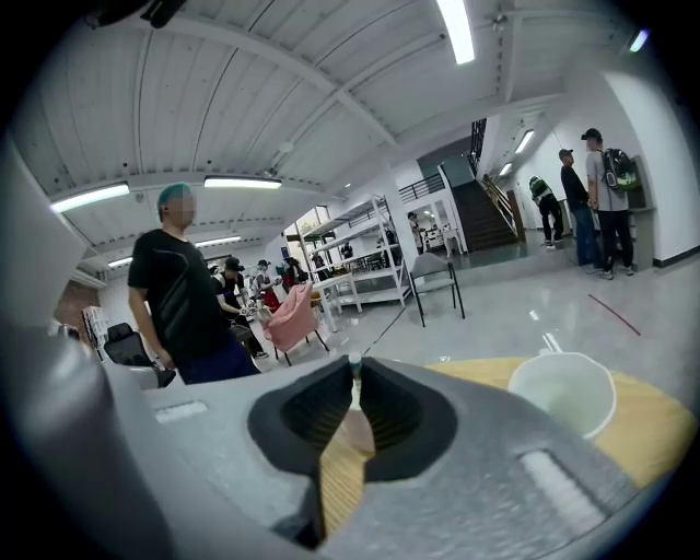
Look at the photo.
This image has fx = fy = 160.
lens-to-spot at (473, 275) distance	2.75 m
the spot at (383, 182) depth estimate	2.92 m
the spot at (401, 246) to the spot at (455, 358) straight line	2.15 m
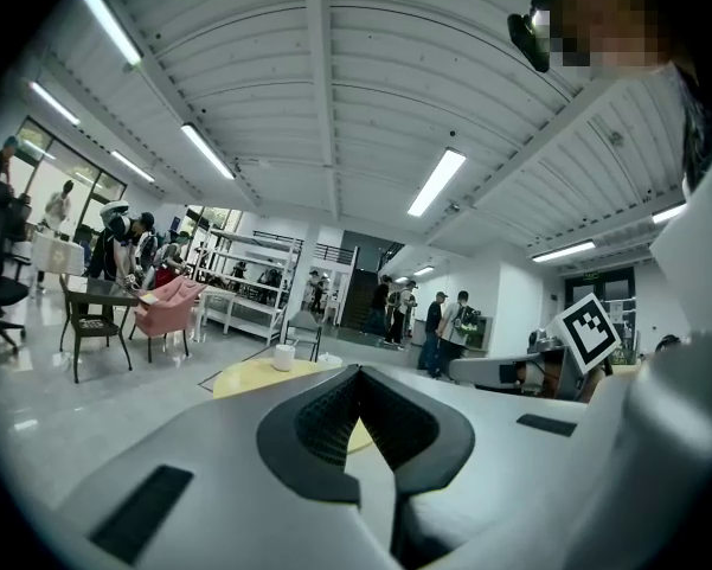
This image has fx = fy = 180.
lens-to-spot at (494, 303) distance	3.00 m
the spot at (505, 256) depth estimate	3.05 m
the spot at (347, 162) to the spot at (348, 209) straight line	1.35 m
